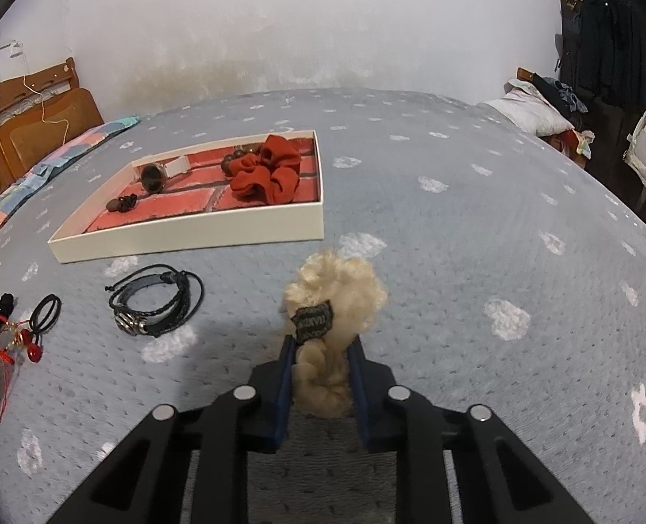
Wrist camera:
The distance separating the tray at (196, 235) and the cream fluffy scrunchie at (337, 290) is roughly 149 millimeters.
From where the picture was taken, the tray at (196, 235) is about 210 millimeters away.
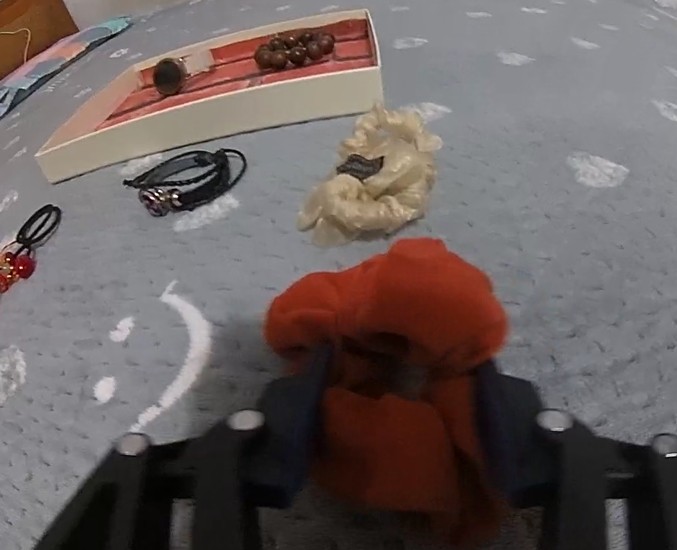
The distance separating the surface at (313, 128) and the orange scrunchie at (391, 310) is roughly 205 millimeters.
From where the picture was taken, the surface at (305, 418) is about 83 millimeters away.
